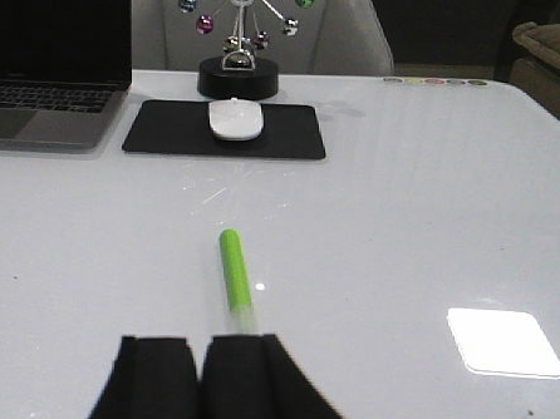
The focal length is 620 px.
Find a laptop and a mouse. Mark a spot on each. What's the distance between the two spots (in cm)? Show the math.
Laptop: at (15, 18), depth ≈ 78.8 cm
Mouse: at (236, 118), depth ≈ 65.6 cm
Difference in the image plane ≈ 30.8 cm
Depth difference = 78.8 − 65.6 = 13.2 cm
Distance = √(difference in the image plane² + depth difference²) = √(30.8² + 13.2²) = 33.5 cm
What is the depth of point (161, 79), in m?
0.85
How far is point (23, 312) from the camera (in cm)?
39.9
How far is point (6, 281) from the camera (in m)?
0.43
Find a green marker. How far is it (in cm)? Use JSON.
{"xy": [236, 277], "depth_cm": 41.3}
